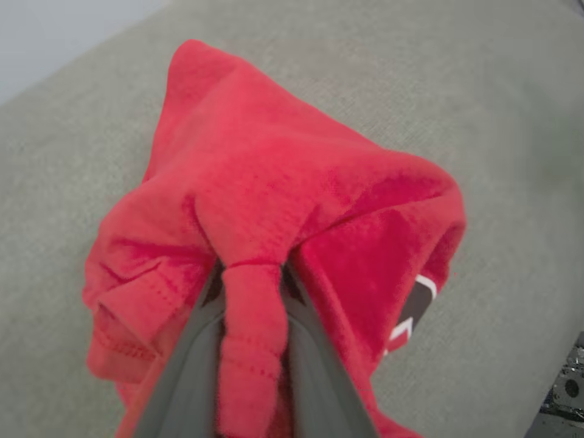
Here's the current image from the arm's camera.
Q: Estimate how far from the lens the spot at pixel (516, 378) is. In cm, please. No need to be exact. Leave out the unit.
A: 23
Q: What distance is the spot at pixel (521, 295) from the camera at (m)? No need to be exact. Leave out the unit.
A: 0.24
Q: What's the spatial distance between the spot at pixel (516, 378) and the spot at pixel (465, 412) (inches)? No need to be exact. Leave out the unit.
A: 2
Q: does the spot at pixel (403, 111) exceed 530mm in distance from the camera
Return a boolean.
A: False
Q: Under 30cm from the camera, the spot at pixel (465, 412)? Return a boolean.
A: True
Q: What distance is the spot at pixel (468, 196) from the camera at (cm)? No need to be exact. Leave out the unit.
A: 26
